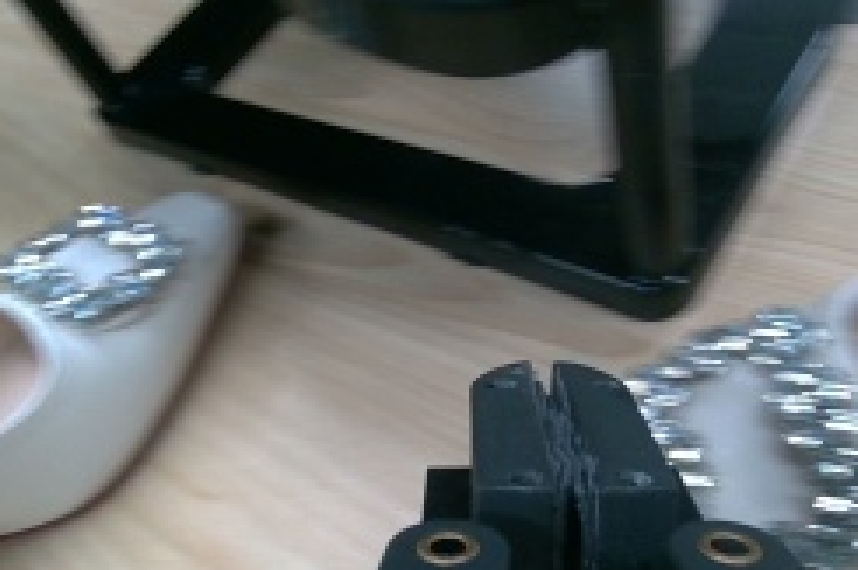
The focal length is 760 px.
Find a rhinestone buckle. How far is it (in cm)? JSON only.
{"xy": [78, 302], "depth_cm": 20.8}
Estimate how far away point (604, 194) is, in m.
0.220
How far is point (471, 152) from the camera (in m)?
0.263
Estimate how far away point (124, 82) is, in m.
0.314
